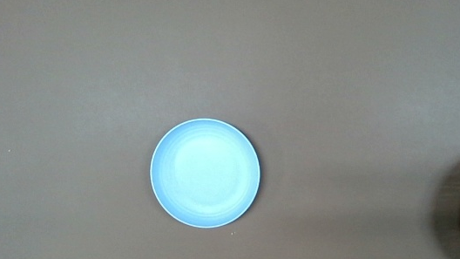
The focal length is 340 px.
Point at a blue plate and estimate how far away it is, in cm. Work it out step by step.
Pixel: (206, 172)
Endpoints: (151, 173), (260, 173)
Size in pixels = 260 - 151 = 109 px
Actual size ~ 19.9 cm
Distance = focal length * actual size / size in pixels = 340 * 19.9 / 109 = 62.1 cm
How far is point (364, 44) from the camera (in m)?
0.599
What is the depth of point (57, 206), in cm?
65.2
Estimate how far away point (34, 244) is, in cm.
66.3
